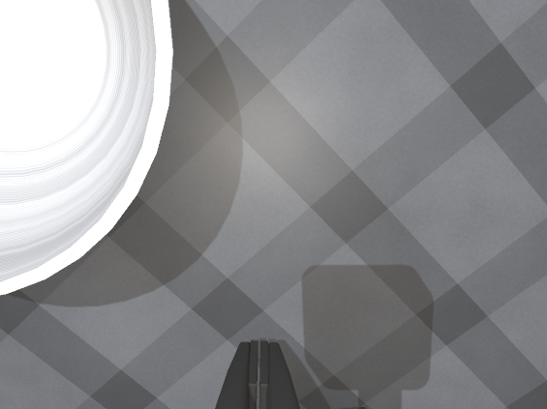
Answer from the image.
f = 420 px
how far sideways is pixel (x=1, y=142) from the tool tip
In cm, please.
left: 7.4
how far sideways is pixel (x=196, y=21) from the tool tip
In cm, please.
left: 1.7
To point directly at pixel (x=196, y=21), which way does the arm need to shift in the wrist camera view, upward or downward?
up
Please state the horizontal and vertical adjustment that aligns the gripper's axis with pixel (x=261, y=73). In cm, please.
right: 0.1, up: 8.6
How far does the arm still need to advance before the fingertips are even with pixel (x=196, y=21) in cm?
1.0
I want to point straight at pixel (x=1, y=142). In my camera view, up or down?
up
